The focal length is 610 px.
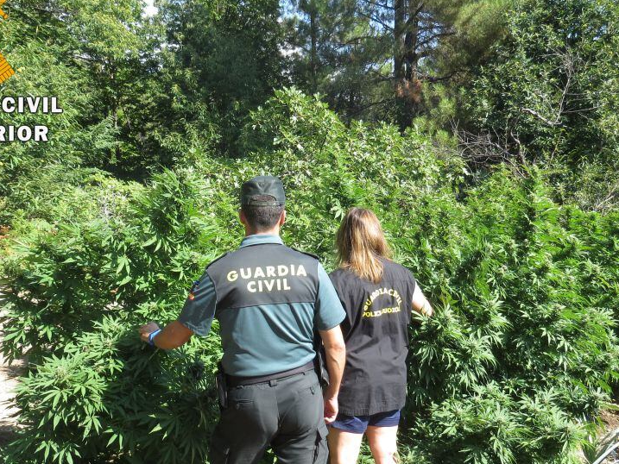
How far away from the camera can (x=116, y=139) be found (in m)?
20.2

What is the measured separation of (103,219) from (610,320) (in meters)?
3.36

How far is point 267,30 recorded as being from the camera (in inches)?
787

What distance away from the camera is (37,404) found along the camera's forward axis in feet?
8.81

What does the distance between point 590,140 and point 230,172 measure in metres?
9.46

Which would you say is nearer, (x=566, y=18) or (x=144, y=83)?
(x=566, y=18)

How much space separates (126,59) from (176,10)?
2345 mm

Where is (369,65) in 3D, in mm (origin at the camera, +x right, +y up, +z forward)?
(1575, 4369, 16271)

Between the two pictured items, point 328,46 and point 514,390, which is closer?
point 514,390

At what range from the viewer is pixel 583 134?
12.9 metres

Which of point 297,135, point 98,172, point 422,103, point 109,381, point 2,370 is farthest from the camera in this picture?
point 422,103

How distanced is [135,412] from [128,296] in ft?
1.98

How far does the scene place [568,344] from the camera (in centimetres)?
360

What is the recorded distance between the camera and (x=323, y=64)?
17.3m

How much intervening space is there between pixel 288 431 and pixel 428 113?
13568mm

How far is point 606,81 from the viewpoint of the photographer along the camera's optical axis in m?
12.8

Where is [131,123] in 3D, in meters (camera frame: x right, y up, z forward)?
(-6.04, 3.65, 21.08)

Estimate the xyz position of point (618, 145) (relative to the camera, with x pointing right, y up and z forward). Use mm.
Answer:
(6264, 1747, 12294)

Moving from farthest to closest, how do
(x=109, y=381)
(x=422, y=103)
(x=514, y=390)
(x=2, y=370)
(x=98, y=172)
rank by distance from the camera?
(x=422, y=103)
(x=98, y=172)
(x=2, y=370)
(x=514, y=390)
(x=109, y=381)

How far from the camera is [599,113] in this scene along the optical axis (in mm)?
12501

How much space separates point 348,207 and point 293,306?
1.42 metres

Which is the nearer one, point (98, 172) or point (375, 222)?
point (375, 222)

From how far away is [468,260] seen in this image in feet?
11.9
